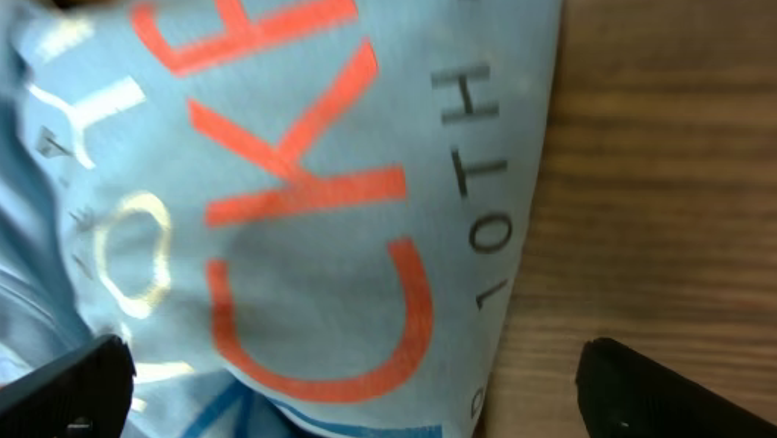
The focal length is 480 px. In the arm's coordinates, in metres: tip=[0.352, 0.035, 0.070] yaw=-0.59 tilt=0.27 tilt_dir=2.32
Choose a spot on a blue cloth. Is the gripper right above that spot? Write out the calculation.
Blue cloth: at (226, 153)
Spot straight below the gripper: (386, 276)
Error right in the image ~ -0.046 m
Error up in the image ~ 0.028 m
Image right, in the arm's axes = (cos(yaw), sin(yaw)) = (cos(-0.59), sin(-0.59)) = (0.831, -0.556)
Image up, in the arm's axes = (-sin(yaw), cos(yaw)) = (0.556, 0.831)
Move = error right * image right + error up * image up = -0.046 * (0.831, -0.556) + 0.028 * (0.556, 0.831) = (-0.023, 0.049) m
New position = tip + move = (0.352, 0.035) + (-0.023, 0.049) = (0.329, 0.084) m
Distance to move = sqrt((-0.023)**2 + 0.049**2) = 0.054 m
Lined up (within 0.02 m)? 0.054 >= 0.02, so no
